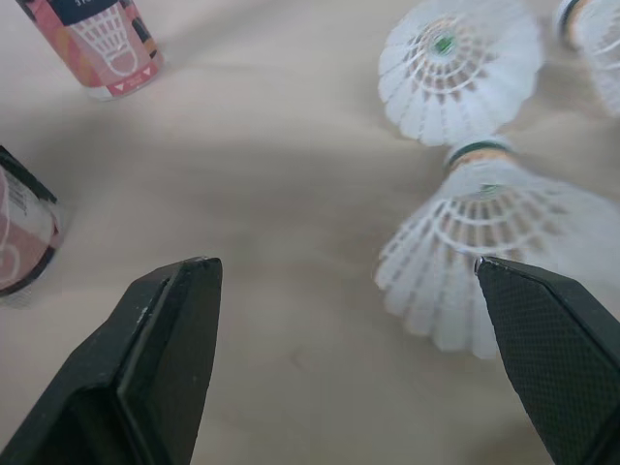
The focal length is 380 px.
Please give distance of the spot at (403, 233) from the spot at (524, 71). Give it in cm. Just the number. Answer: 9.8
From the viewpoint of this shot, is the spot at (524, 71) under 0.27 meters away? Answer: Yep
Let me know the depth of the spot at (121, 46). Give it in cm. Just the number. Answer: 27.3
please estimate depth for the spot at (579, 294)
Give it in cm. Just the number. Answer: 7.1
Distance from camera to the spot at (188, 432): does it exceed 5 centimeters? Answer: Yep
